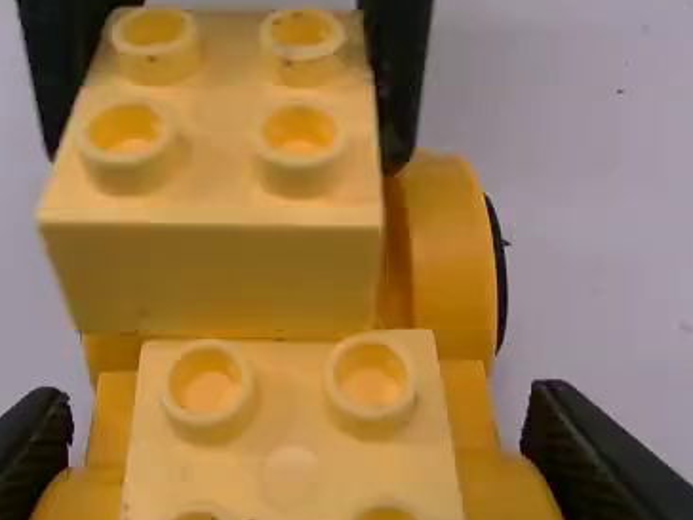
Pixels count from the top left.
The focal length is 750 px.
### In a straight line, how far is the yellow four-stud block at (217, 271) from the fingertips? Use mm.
33mm from the fingertips.

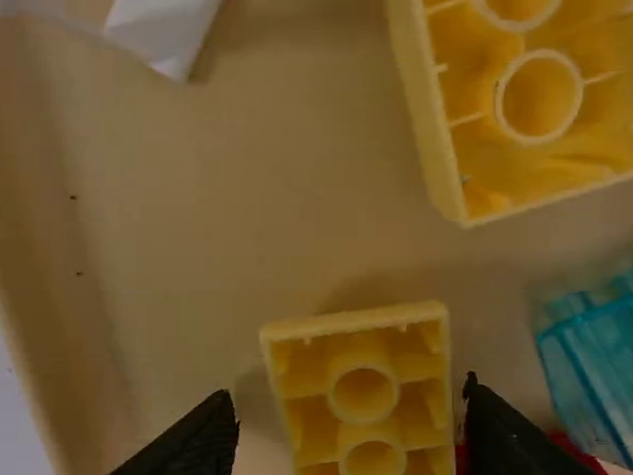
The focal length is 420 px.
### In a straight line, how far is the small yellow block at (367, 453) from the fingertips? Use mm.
15mm from the fingertips.

